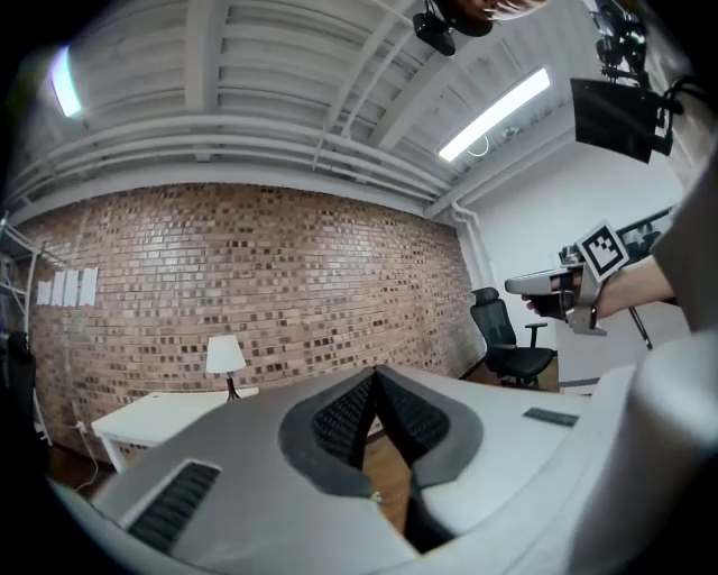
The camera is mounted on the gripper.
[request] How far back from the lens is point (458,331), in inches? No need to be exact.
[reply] Approximately 77 in.
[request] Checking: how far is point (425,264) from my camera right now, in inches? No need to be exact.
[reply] Estimated at 77 in.
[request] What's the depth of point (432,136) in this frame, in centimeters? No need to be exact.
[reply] 145 cm, roughly.
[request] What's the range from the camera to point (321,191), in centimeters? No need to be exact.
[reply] Around 148 cm.
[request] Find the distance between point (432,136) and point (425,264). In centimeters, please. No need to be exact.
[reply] Roughly 149 cm.
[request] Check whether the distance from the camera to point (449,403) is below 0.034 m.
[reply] no
